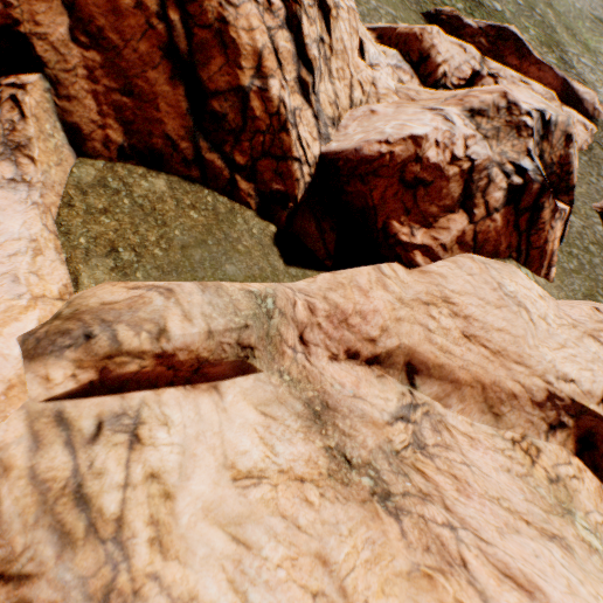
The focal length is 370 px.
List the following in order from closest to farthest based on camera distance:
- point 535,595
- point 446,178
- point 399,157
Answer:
point 535,595 < point 399,157 < point 446,178

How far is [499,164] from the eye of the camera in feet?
55.8

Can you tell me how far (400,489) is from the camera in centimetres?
953

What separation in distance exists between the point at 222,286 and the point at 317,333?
3.79 metres

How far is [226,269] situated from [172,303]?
3.59 m

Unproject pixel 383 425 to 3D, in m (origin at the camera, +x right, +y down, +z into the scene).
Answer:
(2.45, 3.71, 11.22)

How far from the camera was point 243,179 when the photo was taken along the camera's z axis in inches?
593

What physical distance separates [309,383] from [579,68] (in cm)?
4751

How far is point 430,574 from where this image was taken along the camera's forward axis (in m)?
7.93

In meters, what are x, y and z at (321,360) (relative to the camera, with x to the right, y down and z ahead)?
(0.69, 2.03, 12.90)

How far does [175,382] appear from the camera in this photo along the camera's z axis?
33.5ft

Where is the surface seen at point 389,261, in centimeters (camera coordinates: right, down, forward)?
(389, -179, 1654)

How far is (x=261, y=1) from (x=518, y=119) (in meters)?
12.6

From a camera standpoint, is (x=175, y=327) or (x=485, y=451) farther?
(x=485, y=451)

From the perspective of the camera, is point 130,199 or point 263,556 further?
point 130,199

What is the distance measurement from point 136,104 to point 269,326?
31.8 feet

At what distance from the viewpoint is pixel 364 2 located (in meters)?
27.8

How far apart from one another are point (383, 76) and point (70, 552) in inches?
955

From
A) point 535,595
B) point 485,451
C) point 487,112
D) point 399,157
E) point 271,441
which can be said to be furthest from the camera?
point 487,112

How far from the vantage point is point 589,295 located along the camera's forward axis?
22.2 m

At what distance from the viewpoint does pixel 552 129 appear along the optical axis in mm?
18788

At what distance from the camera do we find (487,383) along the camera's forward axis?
13503mm

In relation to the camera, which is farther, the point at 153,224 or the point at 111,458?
the point at 153,224
